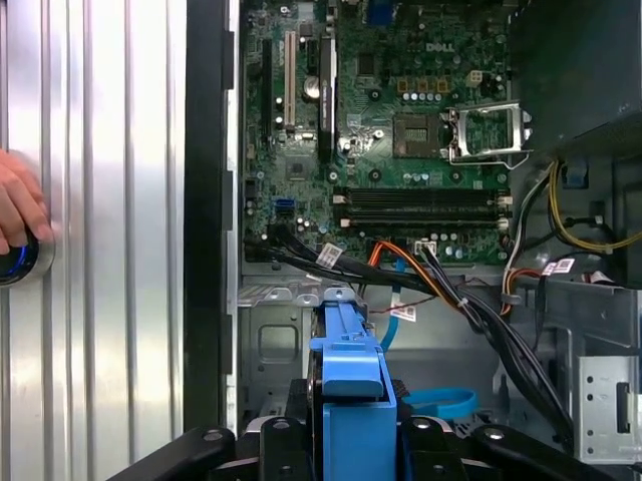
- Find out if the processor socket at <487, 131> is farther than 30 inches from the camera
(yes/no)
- no
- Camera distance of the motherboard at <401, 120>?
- 14.6 inches
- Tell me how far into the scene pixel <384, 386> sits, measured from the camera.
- 4.7 inches
